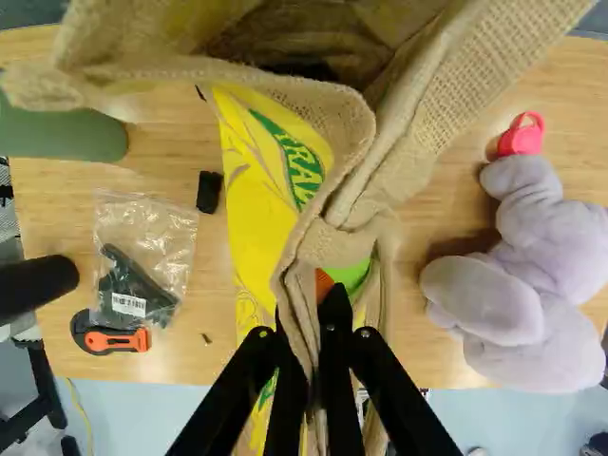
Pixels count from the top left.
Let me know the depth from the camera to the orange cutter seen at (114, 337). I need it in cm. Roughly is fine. About 39 centimetres.
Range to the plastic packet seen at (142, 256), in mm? About 368 millimetres.
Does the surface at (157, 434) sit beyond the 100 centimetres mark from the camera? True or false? True.
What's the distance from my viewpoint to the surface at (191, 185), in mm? About 355 millimetres.
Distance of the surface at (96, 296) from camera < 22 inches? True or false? True.
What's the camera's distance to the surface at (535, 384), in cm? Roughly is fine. About 23 centimetres.
